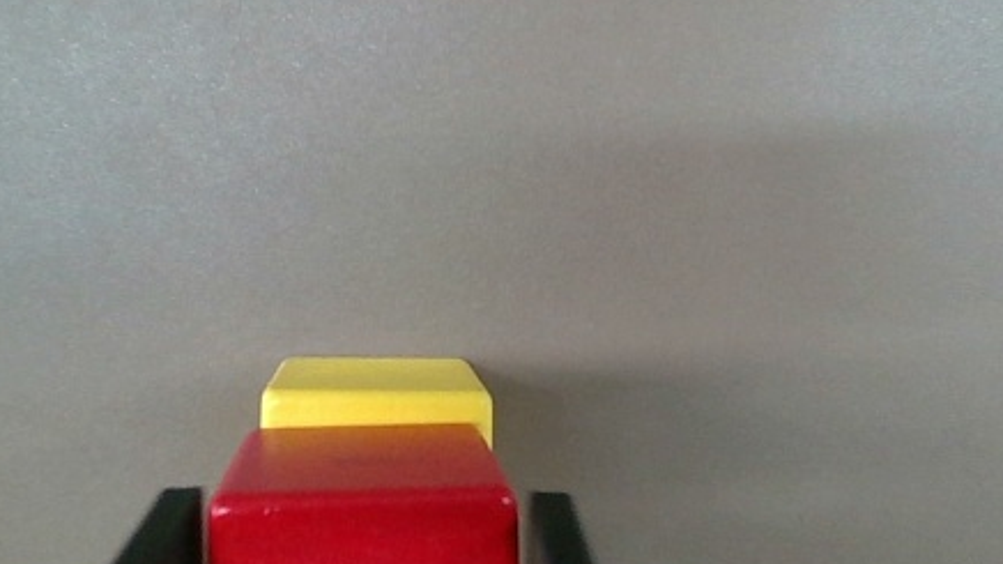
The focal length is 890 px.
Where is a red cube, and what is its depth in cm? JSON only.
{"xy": [362, 558], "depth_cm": 14.0}
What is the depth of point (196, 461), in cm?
24.0
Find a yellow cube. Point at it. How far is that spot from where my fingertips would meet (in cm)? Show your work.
Where the fingertips would meet: at (365, 536), depth ≈ 16.4 cm
Yellow cube: at (376, 390), depth ≈ 19.7 cm
Ahead = object depth - fingertip depth = 19.7 - 16.4 = 3.3 cm
Right of the fingertips ≈ 0.0 cm
Down from the fingertips ≈ -2.0 cm
Total distance = √(ahead² + right² + down²) = √(3.3² + 0.0² + (-2.0)²) = 3.9 cm
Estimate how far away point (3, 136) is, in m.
0.237
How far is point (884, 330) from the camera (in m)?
0.253
